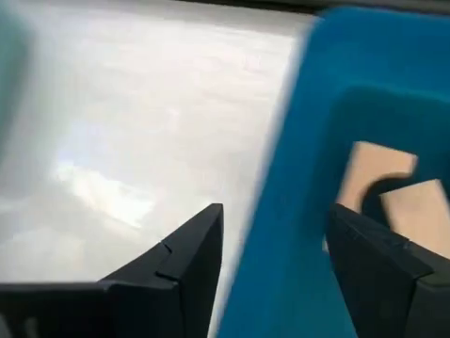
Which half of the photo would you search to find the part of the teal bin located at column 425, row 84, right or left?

Right.

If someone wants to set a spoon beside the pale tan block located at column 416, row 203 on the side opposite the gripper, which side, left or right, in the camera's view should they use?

Right.

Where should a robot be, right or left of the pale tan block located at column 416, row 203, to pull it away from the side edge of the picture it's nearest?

Left.

